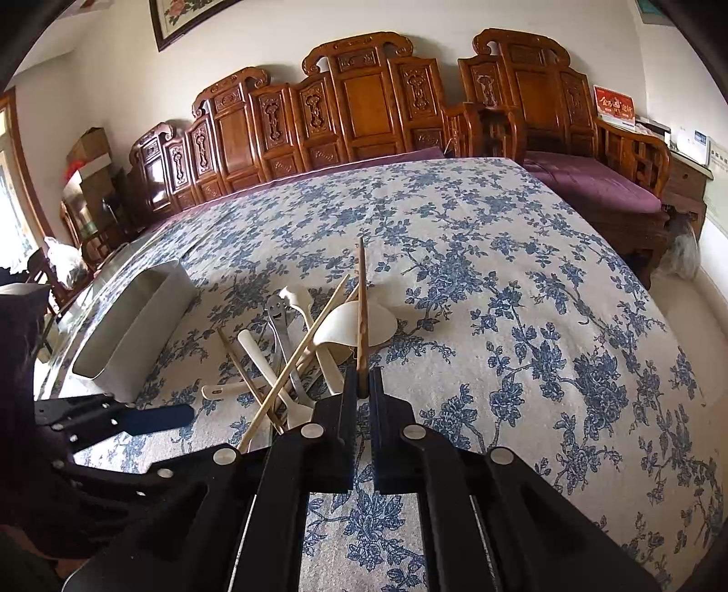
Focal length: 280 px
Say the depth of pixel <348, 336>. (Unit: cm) Somewhere near 20.8 cm.
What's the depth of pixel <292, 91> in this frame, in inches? About 40.5 in from the camera.
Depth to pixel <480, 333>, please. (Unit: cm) I'd estimate 20.7 cm.
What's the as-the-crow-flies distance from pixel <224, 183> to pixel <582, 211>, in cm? Around 162.5 cm, point to point.
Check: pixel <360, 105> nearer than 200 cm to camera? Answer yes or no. Yes
